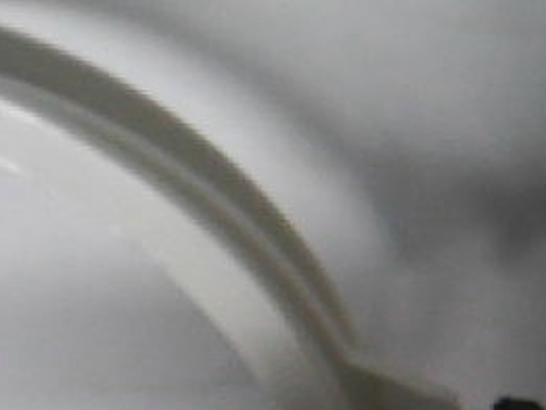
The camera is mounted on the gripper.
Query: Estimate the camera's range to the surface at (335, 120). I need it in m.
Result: 0.134
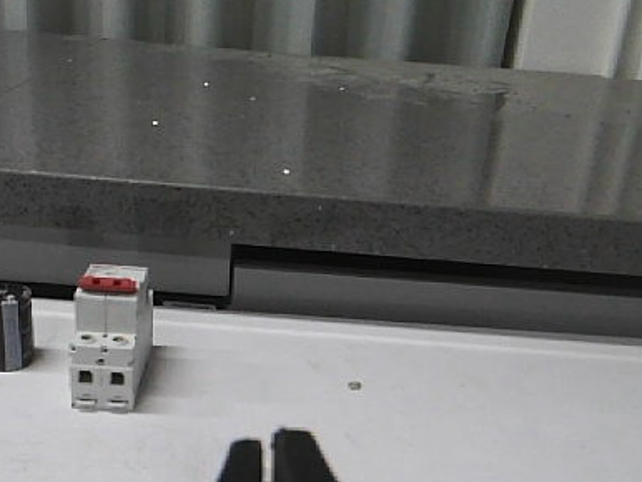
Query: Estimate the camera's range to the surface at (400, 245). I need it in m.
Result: 0.558
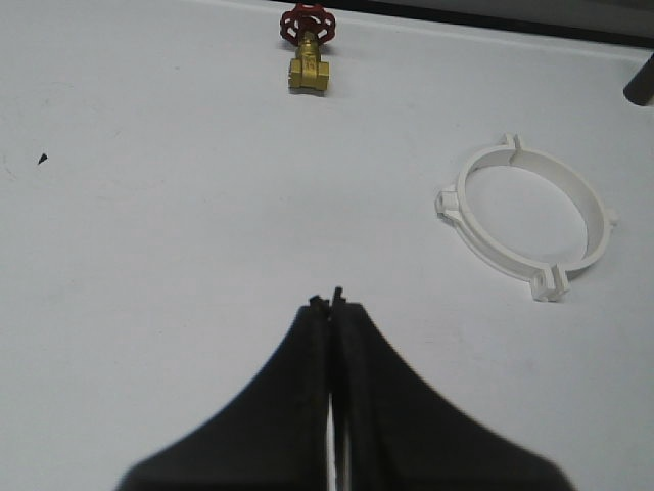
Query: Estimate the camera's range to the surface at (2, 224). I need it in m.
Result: 0.338
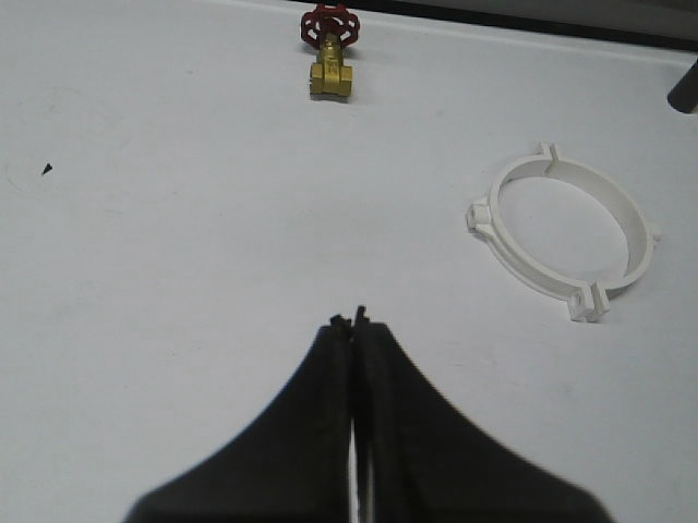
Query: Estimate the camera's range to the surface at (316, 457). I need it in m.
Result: 0.070
